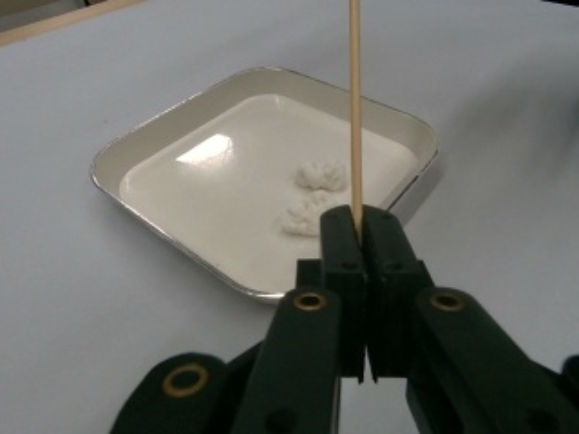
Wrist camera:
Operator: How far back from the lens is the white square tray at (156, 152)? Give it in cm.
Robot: around 24.3 centimeters
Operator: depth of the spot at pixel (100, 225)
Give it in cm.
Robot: around 20.8 centimeters
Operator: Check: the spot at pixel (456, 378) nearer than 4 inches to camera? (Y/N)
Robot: Y
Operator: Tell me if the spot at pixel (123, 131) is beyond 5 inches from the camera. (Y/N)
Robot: Y
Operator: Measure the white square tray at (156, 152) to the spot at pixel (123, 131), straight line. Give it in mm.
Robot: around 41 millimeters
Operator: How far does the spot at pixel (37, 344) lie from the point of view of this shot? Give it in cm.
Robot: around 16.4 centimeters
